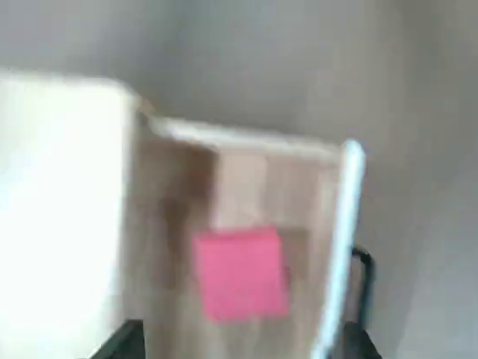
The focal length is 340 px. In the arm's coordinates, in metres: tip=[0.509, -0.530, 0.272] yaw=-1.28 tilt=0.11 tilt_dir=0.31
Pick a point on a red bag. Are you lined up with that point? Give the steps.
Red bag: pixel (243, 272)
Where the gripper would land: (255, 278)
Offset right in the image ≈ -0.009 m
Offset up in the image ≈ 0.005 m
Image right, in the arm's axes = (cos(yaw), sin(yaw)) = (cos(-1.28), sin(-1.28)) = (0.287, -0.958)
Image up, in the arm's axes = (-sin(yaw), cos(yaw)) = (0.958, 0.287)
Move = offset right × image right + offset up × image up = -0.009 × (0.287, -0.958) + 0.005 × (0.958, 0.287) = (0.002, 0.010) m
Goal = tip + move = (0.509, -0.530) + (0.002, 0.010) = (0.511, -0.520) m
Length of the move = √(0.002² + 0.010²) = 0.010 m
Lined up (within 0.02 m)? 0.010 < 0.02, so yes
